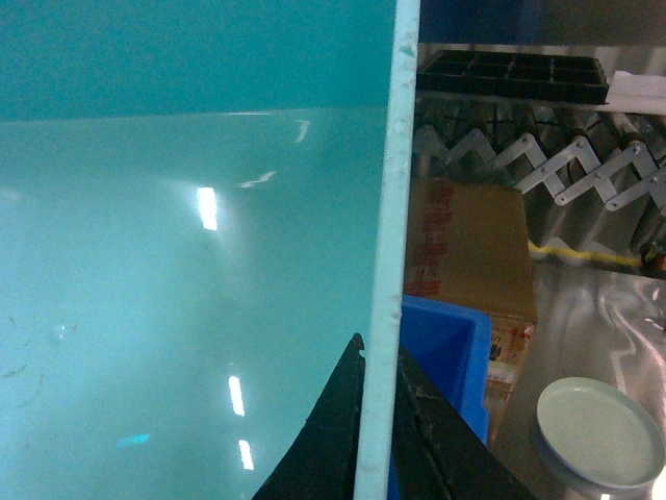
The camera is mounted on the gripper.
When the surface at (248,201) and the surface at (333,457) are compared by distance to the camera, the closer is the surface at (333,457).
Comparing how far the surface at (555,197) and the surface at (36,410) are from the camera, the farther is the surface at (555,197).
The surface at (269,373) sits one hundred fifty-eight millimetres from the camera.
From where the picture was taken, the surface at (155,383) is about one hundred sixty-eight millimetres away.
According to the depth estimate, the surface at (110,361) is one hundred seventy-four millimetres from the camera.
